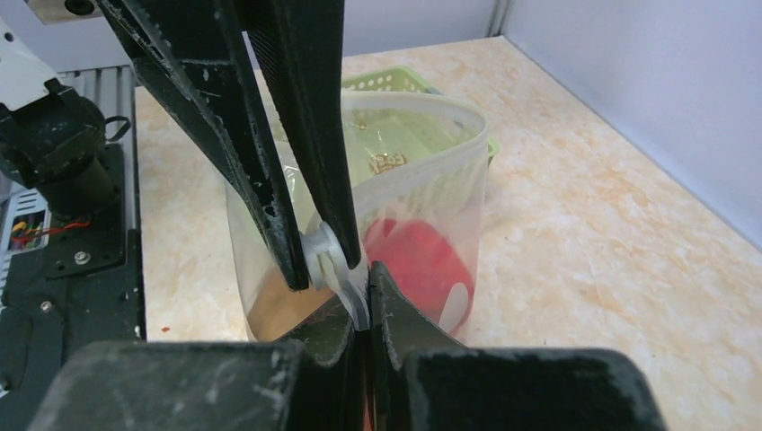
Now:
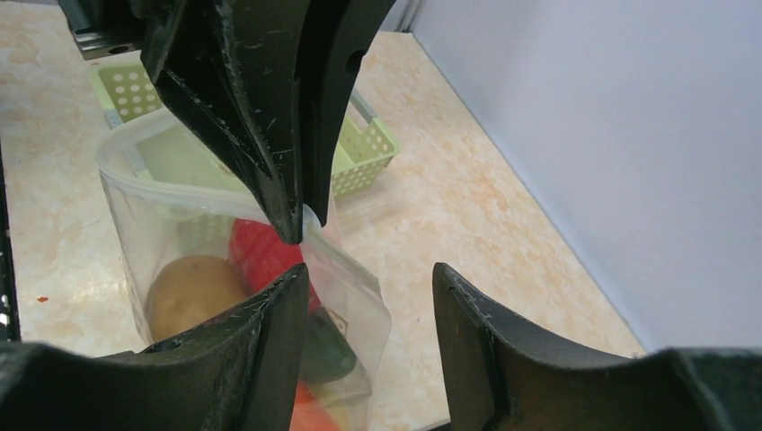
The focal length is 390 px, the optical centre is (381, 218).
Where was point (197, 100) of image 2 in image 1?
moved
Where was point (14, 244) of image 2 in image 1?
[146, 281]
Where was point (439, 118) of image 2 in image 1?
[546, 114]
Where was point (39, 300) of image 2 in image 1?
[162, 330]
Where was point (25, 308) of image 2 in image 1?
[152, 337]
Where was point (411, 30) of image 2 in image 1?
[502, 32]
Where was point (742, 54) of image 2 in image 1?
out of view
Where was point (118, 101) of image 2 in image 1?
hidden
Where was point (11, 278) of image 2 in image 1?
[143, 311]
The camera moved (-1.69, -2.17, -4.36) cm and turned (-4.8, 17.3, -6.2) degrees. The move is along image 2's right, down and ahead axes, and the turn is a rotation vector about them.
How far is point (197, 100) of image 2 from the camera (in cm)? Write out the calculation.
Match in image 1: it moved, so can't triangulate
Depth ≈ 12.9 cm
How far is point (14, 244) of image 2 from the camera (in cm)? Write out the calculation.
Match in image 1: (146, 281)
Lens distortion: small
Corrected for the turn = (146, 281) rotated by (4.8, -17.3, 6.2) degrees = (-60, 221)
Parallax in x = -60 - 14 = -74 px
Pixels from centre = -60 - 381 = -441 px
Depth = (focal length * move right - pixels from centre * move ahead) / parallax = (390 * (-1.69) - (-441) * (-4.36)) / (-74) = (-659.1 - 1922.76) / (-74) = -2581.86 / (-74) = 34.9 cm
